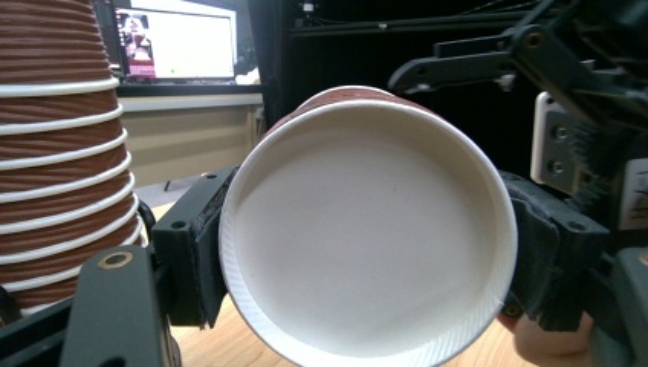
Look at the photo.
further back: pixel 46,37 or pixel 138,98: pixel 138,98
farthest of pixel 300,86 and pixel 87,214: pixel 300,86
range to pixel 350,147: 81mm
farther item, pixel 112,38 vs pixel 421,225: pixel 112,38
